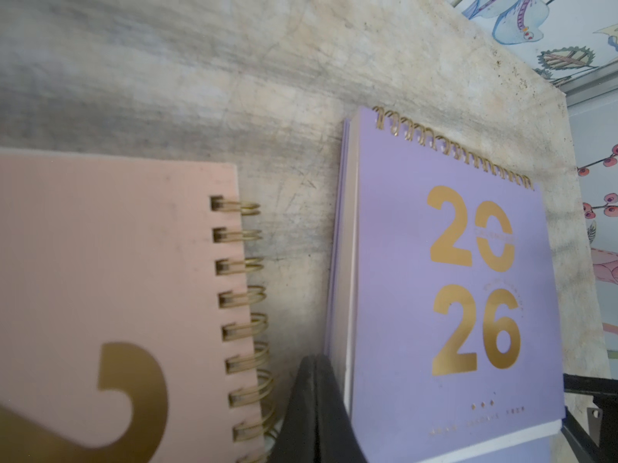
How far is it from the surface at (148, 310) over to the peach calendar seen at (89, 260)?

1.7 cm.

Which has the larger distance to the camera, the surface at (475, 19) or the surface at (148, 310)?

The surface at (475, 19).

How far is the surface at (109, 354) located from the surface at (260, 211)?

5.6 cm.

What is the depth value of the surface at (406, 387)?

9.9 cm.

What's the camera's distance to the peach calendar seen at (89, 260)?

6.3 cm.

How do the surface at (109, 354) and the surface at (260, 211) compare, which is closer to the camera?

The surface at (109, 354).

Say the depth of the surface at (146, 83).

8.0 cm.

